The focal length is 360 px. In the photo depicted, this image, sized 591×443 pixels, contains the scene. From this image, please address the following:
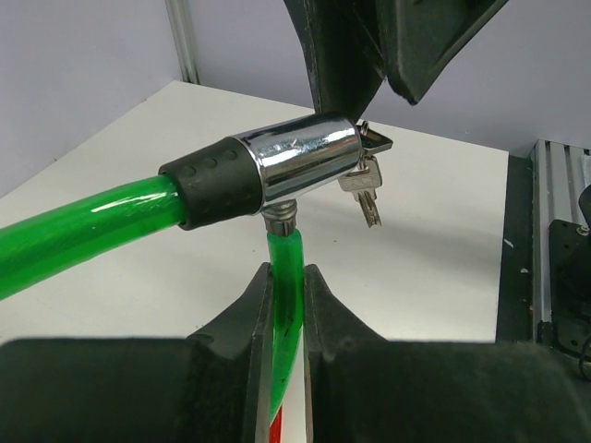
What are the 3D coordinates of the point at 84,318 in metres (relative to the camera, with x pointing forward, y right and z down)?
(0.398, -0.239, 0.103)

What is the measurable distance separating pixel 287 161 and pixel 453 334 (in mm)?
363

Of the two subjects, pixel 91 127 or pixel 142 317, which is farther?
pixel 91 127

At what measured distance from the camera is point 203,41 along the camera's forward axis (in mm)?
777

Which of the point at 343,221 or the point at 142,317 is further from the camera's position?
the point at 343,221

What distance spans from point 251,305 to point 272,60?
2.428 feet

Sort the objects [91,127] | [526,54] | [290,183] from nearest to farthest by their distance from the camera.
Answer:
1. [290,183]
2. [526,54]
3. [91,127]

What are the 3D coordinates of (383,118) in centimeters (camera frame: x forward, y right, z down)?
(72.0, 17.3, -21.8)

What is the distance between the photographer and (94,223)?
7.2 cm

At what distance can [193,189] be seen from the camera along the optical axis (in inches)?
3.15

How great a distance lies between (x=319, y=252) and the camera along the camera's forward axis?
18.12 inches

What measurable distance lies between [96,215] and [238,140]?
1.42 inches

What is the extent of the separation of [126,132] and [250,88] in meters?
0.293

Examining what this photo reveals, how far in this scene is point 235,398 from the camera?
54mm

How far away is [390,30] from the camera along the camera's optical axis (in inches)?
4.30

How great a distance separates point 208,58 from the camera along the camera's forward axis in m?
0.799

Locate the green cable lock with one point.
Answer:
(92,221)

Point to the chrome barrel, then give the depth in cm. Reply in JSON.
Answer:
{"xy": [305, 158], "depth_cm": 9.4}

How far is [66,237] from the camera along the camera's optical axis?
6.9cm
